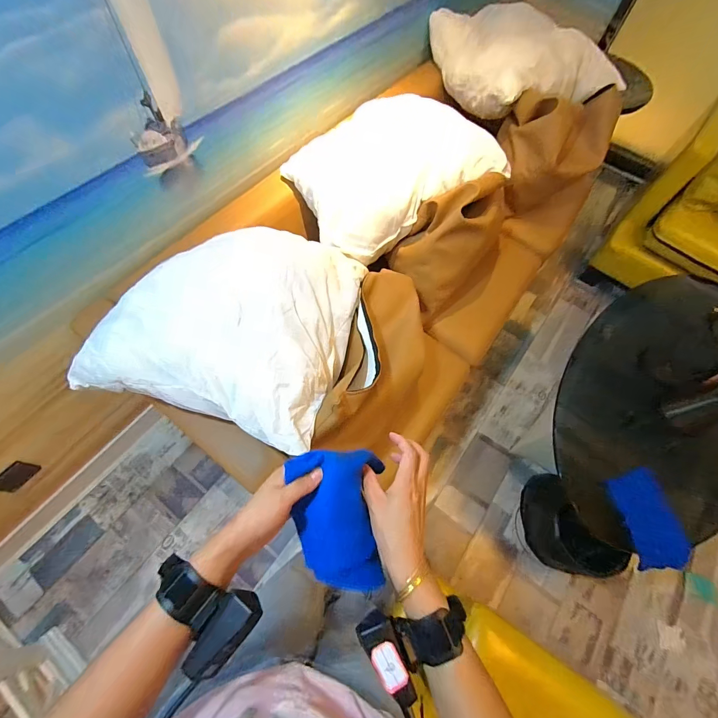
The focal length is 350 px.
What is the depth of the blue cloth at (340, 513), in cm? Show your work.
Opposite edges: (333, 451), (333, 588)
Physical size ~ 15.1 cm
Apparent size = 588 - 451 = 137 px
Distance = focal length * physical size / apparent size = 350 * 15.1 / 137 = 38.6 cm
